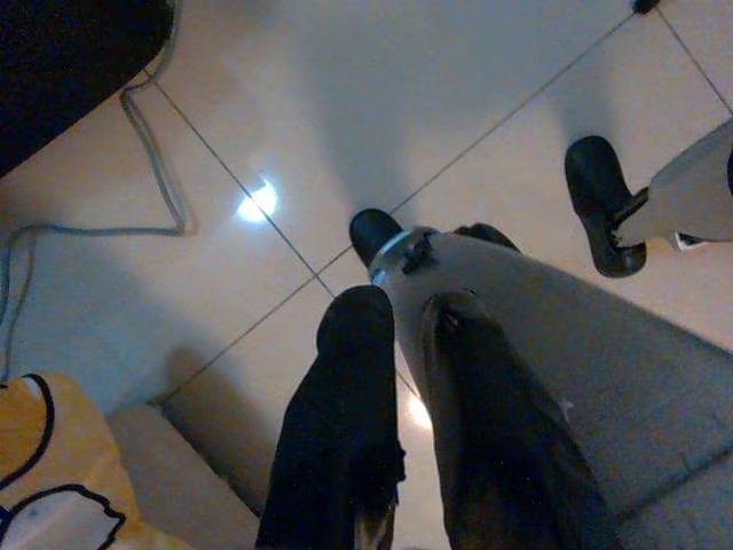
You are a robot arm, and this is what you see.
How much greater is the camera distance to the spot at (260, 191) than to the spot at (640, 225) in centimeters?
roughly 11 centimeters
I'd like the distance from the camera to the spot at (126, 151). [centimeters]
roughly 61 centimeters
In this picture, how far from the camera is the spot at (605, 61) in centimeters?
roughly 61 centimeters
Compute the depth of the spot at (22, 314) in camera coordinates. [centimeters]
roughly 65 centimeters
